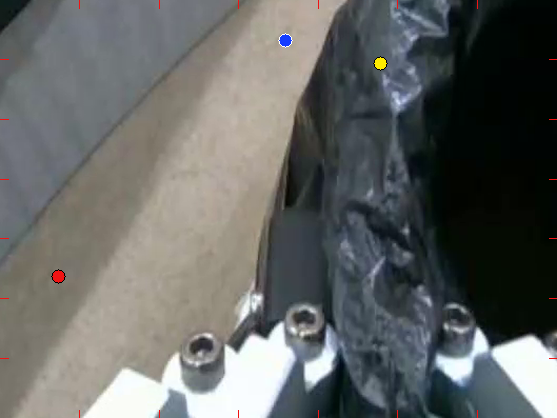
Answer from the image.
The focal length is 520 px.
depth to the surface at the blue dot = 682 mm
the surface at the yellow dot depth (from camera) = 116 mm
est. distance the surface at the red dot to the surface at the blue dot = 353 mm
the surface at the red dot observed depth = 542 mm
